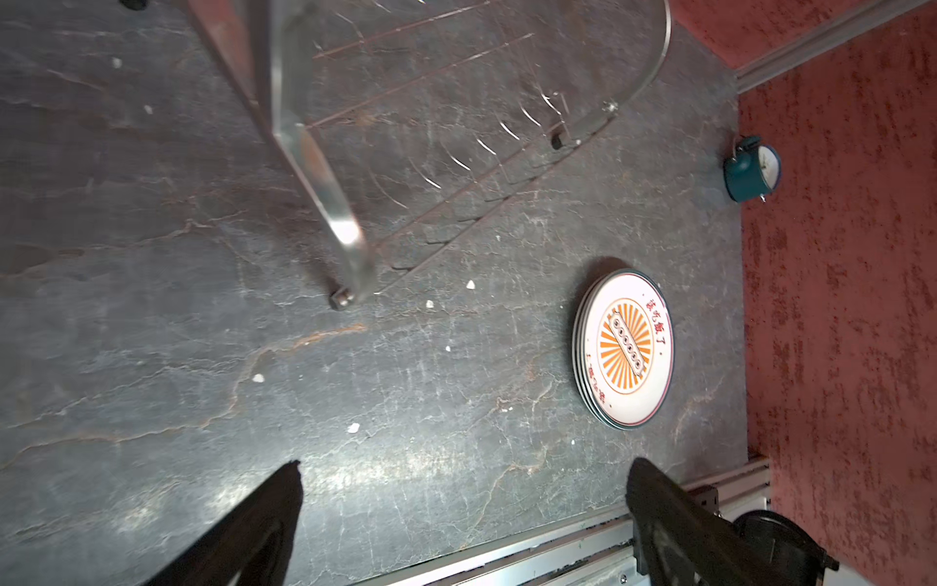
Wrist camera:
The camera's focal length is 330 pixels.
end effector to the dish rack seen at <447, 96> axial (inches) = 12.5
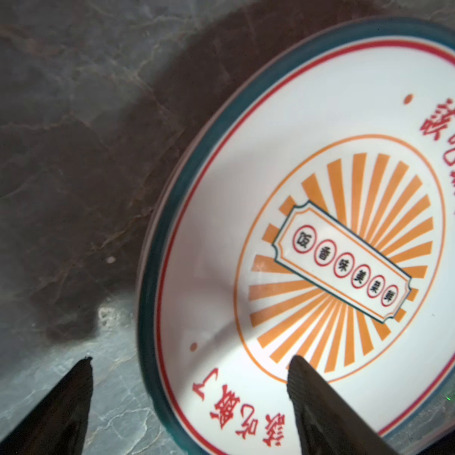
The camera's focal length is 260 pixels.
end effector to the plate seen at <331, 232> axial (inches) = 1.3
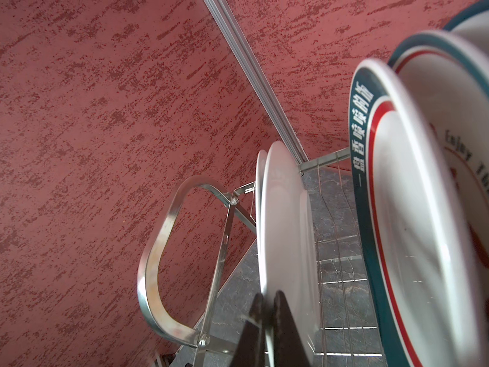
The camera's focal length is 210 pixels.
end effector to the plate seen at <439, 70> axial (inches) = 1.4
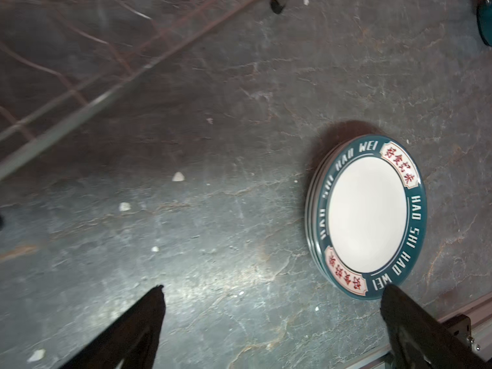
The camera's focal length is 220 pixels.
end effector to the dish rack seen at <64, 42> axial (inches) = 5.5
